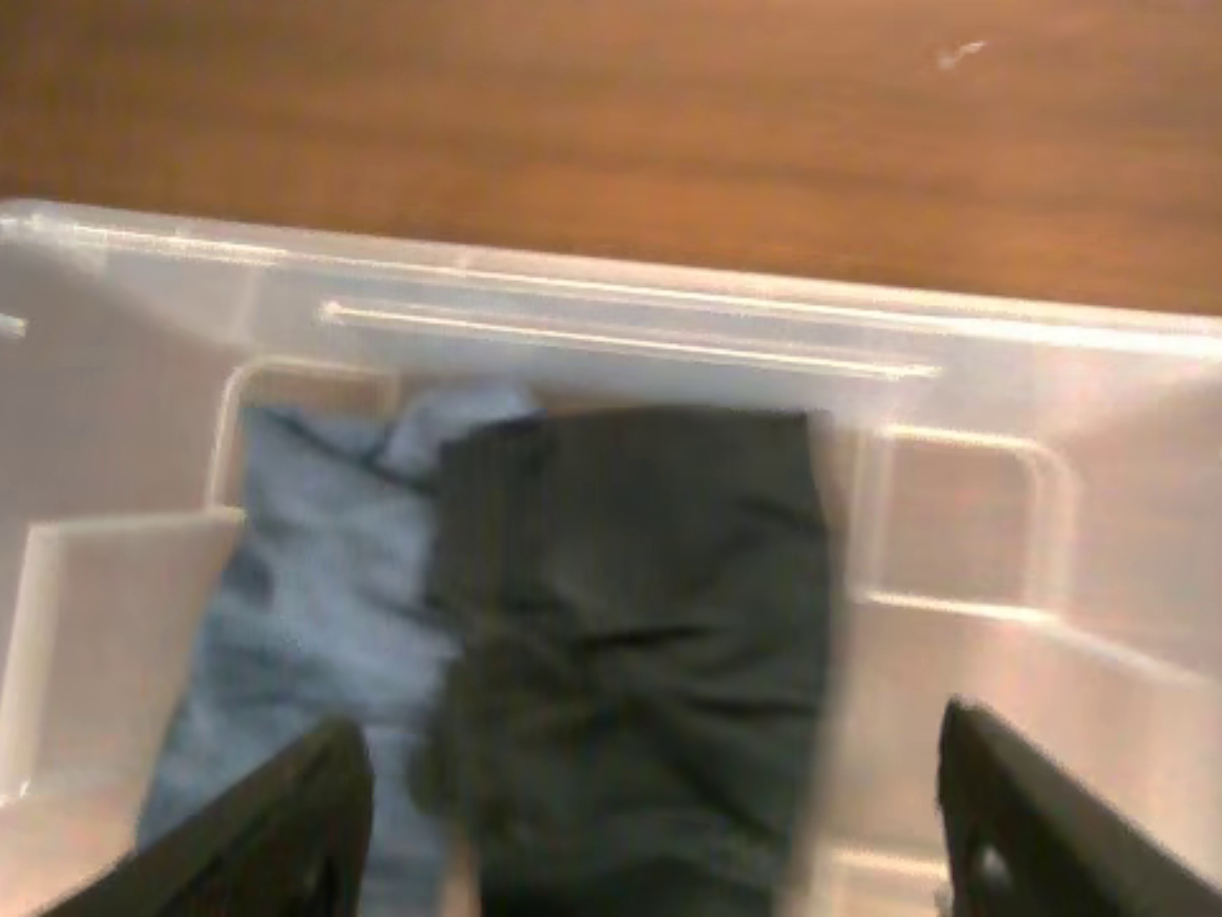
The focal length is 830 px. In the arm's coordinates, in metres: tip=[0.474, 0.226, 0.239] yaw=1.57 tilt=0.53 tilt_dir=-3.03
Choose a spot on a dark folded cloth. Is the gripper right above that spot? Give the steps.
Dark folded cloth: at (630, 635)
Going straight down, the gripper lands at: (661, 608)
Gap right in the picture ~ -0.012 m
Gap up in the picture ~ -0.010 m
Picture right, in the arm's axes = (cos(yaw), sin(yaw)) = (cos(1.57), sin(1.57)) = (0.001, 1.000)
Picture up, in the arm's axes = (-sin(yaw), cos(yaw)) = (-1.000, 0.001)
Move = gap right * picture right + gap up * picture up = -0.012 * (0.001, 1.000) + (-0.010) * (-1.000, 0.001) = (0.010, -0.012) m
New position = tip + move = (0.474, 0.226) + (0.010, -0.012) = (0.484, 0.214) m
Distance to move = sqrt(0.010**2 + (-0.012)**2) = 0.016 m
Lined up (within 0.02 m)? 0.016 < 0.02, so yes
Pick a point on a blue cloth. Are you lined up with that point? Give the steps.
Blue cloth: at (299, 635)
Going straight down, the gripper lands at: (661, 608)
Gap right in the picture ~ -0.132 m
Gap up in the picture ~ -0.011 m
Picture right, in the arm's axes = (cos(yaw), sin(yaw)) = (cos(1.57), sin(1.57)) = (0.001, 1.000)
Picture up, in the arm's axes = (-sin(yaw), cos(yaw)) = (-1.000, 0.001)
Move = gap right * picture right + gap up * picture up = -0.132 * (0.001, 1.000) + (-0.011) * (-1.000, 0.001) = (0.011, -0.132) m
New position = tip + move = (0.474, 0.226) + (0.011, -0.132) = (0.485, 0.094) m
Distance to move = sqrt(0.011**2 + (-0.132)**2) = 0.132 m
Lined up (within 0.02 m)? 0.132 >= 0.02, so no
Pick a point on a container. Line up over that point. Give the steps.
Container: at (655, 301)
Going straight down, the gripper lands at: (661, 608)
Gap right in the picture ~ 0.000 m
Gap up in the picture ~ 0.088 m
Picture right, in the arm's axes = (cos(yaw), sin(yaw)) = (cos(1.57), sin(1.57)) = (0.001, 1.000)
Picture up, in the arm's axes = (-sin(yaw), cos(yaw)) = (-1.000, 0.001)
Move = gap right * picture right + gap up * picture up = 0.000 * (0.001, 1.000) + 0.088 * (-1.000, 0.001) = (-0.088, 0.000) m
New position = tip + move = (0.474, 0.226) + (-0.088, 0.000) = (0.386, 0.226) m
Distance to move = sqrt((-0.088)**2 + 0.000**2) = 0.088 m
Lined up before moving (within 0.02 m)? 0.088 >= 0.02, so no
